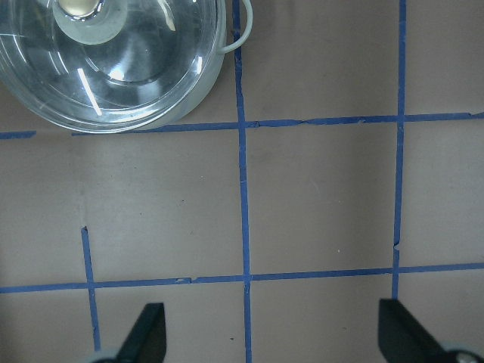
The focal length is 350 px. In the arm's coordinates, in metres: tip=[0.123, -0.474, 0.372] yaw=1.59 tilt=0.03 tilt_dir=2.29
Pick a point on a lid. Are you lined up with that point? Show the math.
Lid: at (113, 60)
Where the gripper would land: (246, 197)
Offset right in the picture ≈ -0.162 m
Offset up in the picture ≈ 0.186 m
Picture right, in the arm's axes = (cos(yaw), sin(yaw)) = (cos(1.59), sin(1.59)) = (-0.019, 1.000)
Picture up, in the arm's axes = (-sin(yaw), cos(yaw)) = (-1.000, -0.019)
Move = offset right * picture right + offset up * picture up = -0.162 * (-0.019, 1.000) + 0.186 * (-1.000, -0.019) = (-0.183, -0.166) m
Target = tip + move = (0.123, -0.474) + (-0.183, -0.166) = (-0.060, -0.640) m
Distance to move = sqrt((-0.183)^2 + (-0.166)^2) = 0.247 m
Lined up (within 0.02 m)? 0.247 >= 0.02, so no
